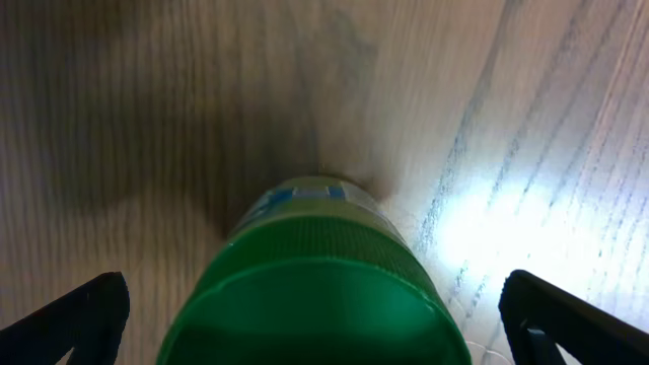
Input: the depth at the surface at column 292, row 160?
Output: 140 mm
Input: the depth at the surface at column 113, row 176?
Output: 141 mm
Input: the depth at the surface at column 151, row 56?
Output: 132 mm
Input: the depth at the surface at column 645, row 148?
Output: 140 mm
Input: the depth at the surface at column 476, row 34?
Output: 131 mm
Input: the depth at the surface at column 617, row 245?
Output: 148 mm
